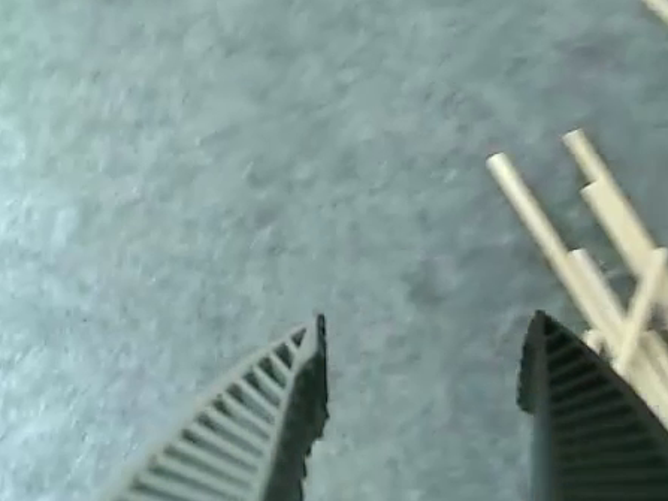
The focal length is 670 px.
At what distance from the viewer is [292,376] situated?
11.1 centimetres

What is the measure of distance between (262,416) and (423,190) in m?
0.17

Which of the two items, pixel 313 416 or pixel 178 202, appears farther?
pixel 178 202

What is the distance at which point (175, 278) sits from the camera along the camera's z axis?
10.53 inches

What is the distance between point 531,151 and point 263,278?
0.12 metres

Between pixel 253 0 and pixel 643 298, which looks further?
pixel 253 0

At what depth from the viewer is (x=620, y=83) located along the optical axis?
26.3 centimetres

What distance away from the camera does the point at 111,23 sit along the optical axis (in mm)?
297

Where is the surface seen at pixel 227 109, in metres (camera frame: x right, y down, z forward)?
(-0.044, -0.058, 0.280)

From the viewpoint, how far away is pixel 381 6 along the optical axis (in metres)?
0.28

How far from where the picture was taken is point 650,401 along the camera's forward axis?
0.23m

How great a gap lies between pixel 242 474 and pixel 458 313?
0.17 m

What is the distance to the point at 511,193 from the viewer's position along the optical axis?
0.839ft

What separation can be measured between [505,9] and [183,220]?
159 mm

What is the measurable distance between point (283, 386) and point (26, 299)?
0.20 meters

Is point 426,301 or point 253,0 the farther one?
point 253,0

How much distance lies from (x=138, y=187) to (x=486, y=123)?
0.468 ft

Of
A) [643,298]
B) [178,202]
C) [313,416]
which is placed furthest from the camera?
[178,202]

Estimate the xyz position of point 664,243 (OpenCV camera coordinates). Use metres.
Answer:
(0.124, -0.003, 0.247)

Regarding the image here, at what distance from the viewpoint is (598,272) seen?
248mm

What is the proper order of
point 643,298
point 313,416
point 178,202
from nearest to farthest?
point 313,416 → point 643,298 → point 178,202

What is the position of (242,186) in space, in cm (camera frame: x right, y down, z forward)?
(-3.6, -2.6, 27.2)

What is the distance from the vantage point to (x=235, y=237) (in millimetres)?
268
